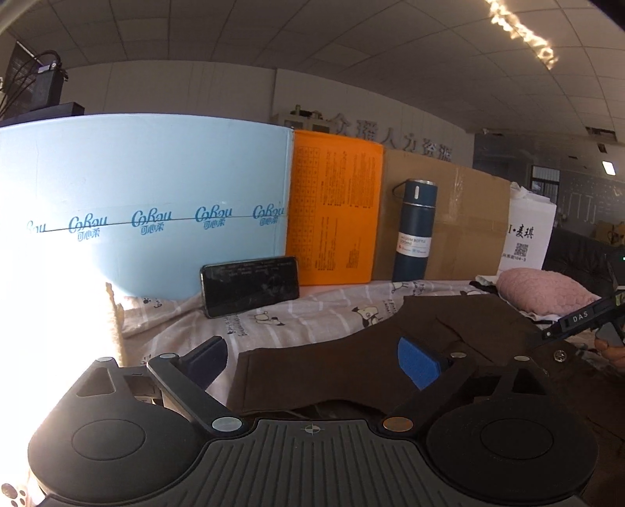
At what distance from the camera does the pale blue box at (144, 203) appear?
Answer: 30.5 centimetres.
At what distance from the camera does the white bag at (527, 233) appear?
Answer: 71.5 centimetres.
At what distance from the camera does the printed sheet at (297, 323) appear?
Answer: 36.1 centimetres.
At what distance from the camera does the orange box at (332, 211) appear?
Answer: 50.2 centimetres.
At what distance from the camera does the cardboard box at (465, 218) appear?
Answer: 59.5 centimetres.
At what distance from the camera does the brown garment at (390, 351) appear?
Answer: 29.6 centimetres.
